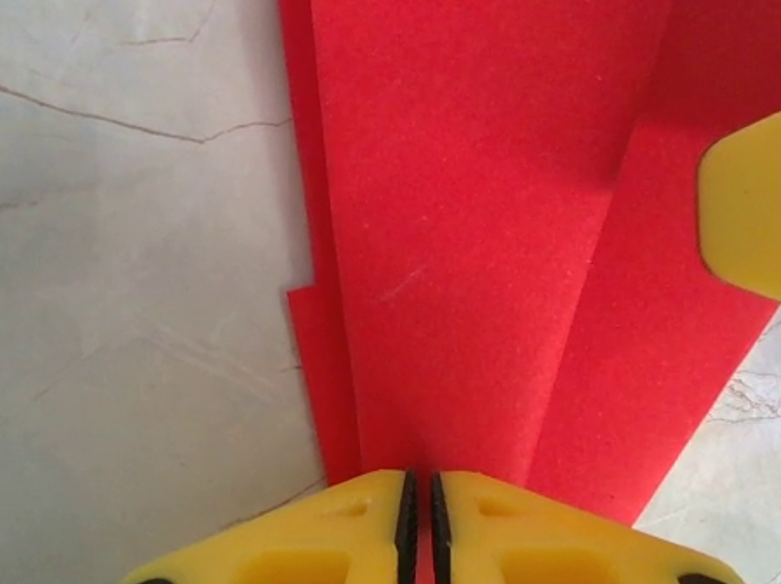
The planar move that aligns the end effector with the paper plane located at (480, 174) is 8 mm to the right and 41 mm up.
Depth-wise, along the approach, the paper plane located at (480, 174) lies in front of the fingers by 19 mm.
